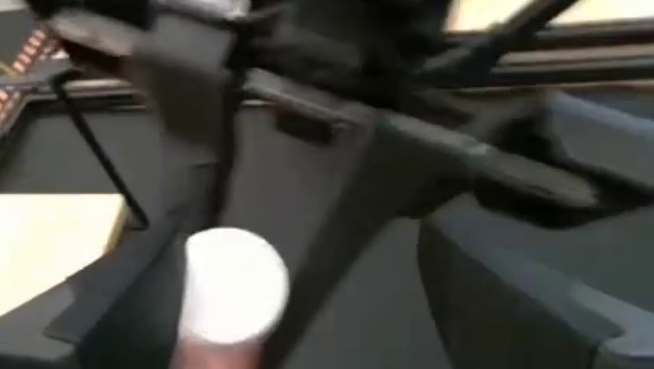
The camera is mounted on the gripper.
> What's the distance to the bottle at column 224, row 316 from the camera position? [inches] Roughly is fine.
4 inches.
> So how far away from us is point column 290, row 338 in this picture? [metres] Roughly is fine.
0.12 metres.
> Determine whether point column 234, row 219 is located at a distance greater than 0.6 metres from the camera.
No.
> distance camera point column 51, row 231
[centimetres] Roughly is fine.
41 centimetres.
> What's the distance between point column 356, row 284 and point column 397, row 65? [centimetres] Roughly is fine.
28 centimetres.
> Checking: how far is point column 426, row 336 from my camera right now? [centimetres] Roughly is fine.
37 centimetres.
